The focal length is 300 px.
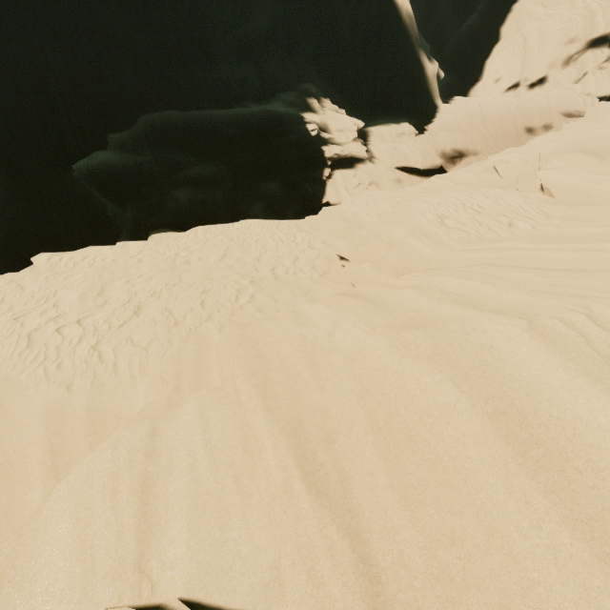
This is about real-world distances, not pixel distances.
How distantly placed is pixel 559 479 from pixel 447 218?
675 cm

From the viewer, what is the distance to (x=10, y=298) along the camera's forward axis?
7828 mm

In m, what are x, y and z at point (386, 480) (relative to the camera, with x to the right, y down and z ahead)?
(0.67, 1.44, 2.51)

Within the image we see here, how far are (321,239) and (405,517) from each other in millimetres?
10424

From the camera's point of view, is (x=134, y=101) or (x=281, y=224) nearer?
(x=281, y=224)

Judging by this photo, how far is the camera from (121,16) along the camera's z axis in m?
17.2

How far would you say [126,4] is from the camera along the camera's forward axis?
55.7ft

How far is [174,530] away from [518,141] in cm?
3177

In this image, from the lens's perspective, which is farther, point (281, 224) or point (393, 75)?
point (393, 75)

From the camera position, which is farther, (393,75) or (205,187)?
(393,75)

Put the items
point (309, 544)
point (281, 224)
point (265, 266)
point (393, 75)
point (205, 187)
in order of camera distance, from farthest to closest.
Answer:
point (393, 75) > point (205, 187) > point (281, 224) > point (265, 266) > point (309, 544)

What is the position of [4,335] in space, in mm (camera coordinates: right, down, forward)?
(-6432, 642, 6523)

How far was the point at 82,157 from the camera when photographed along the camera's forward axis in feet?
61.4

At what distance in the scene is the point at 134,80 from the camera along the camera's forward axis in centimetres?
1839

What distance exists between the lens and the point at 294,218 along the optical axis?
19.1 meters

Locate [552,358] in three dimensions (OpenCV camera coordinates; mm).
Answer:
(2081, 453, 2566)

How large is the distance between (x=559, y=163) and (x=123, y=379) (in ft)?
42.7

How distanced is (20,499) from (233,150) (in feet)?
63.5

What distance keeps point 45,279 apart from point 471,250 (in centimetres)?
1100

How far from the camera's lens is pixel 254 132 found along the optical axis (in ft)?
64.8

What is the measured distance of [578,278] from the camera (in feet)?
11.9

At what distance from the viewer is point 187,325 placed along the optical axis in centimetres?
671

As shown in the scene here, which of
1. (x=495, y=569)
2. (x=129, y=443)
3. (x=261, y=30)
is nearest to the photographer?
(x=495, y=569)
